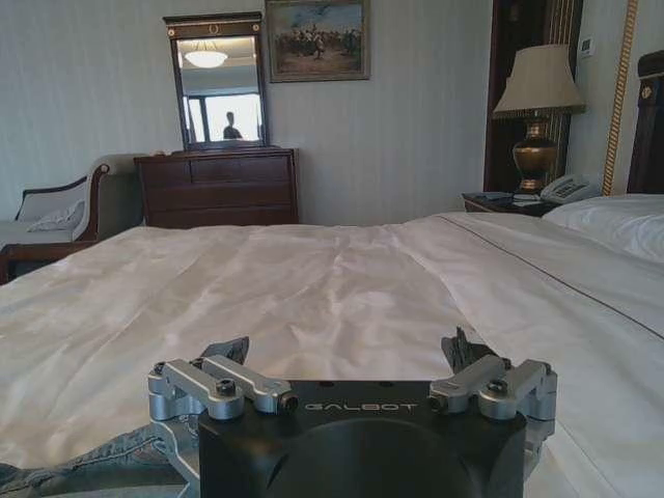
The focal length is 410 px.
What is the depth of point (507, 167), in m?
3.248
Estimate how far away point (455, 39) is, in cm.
317.4
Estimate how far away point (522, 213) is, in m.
1.750
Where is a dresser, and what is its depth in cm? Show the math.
Position in the image: (239, 186)
Opposite edges: (142, 190), (296, 185)
Apparent size = sqrt((296 - 142)**2 + (190 - 185)**2) = 154 px
Real size ~ 113.5 cm
Depth = focal length * real size / apparent size = 410 * 113.5 / 154 = 302.2 cm
